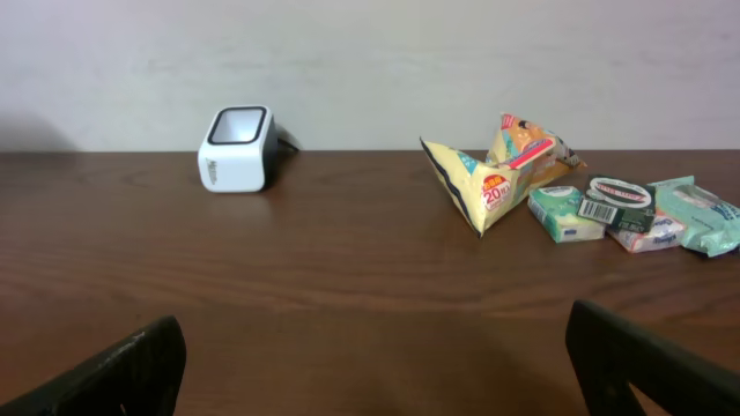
In the left-right direction, the barcode label located at (597, 212) is displaced from the claw by 23 cm right.
The packet located at (489, 185) appears at a camera distance of 40 cm.
Taken left-right from the claw, the packet located at (489, 185) is located 13 cm right.
The fingertips would come level with the barcode label located at (597, 212) after a forward move of 27 cm.
